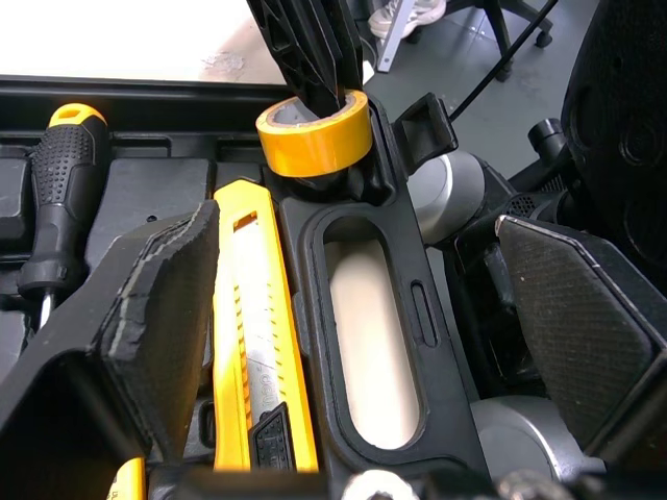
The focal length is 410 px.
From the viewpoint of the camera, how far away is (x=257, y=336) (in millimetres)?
150

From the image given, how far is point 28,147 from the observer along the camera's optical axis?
192 millimetres

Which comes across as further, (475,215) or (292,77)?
(475,215)

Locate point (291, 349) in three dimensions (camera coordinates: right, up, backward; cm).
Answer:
(-1.5, -3.6, -14.5)

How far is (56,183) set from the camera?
16.3cm

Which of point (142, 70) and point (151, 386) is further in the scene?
point (142, 70)

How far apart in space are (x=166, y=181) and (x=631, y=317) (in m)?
0.171

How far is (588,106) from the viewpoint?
0.803 feet

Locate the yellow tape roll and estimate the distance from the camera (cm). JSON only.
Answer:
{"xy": [314, 134], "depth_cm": 16.5}

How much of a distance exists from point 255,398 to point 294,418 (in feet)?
0.051

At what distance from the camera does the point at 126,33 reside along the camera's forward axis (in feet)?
0.844

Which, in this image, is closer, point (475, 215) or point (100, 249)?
point (100, 249)

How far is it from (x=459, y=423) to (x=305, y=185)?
0.115 m

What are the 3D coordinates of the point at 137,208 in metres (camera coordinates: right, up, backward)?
(-0.082, 0.016, -0.168)

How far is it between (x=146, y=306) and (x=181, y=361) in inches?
0.65

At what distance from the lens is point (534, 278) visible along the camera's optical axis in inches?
3.47

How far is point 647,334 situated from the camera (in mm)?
59

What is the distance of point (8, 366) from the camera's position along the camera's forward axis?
12.3cm
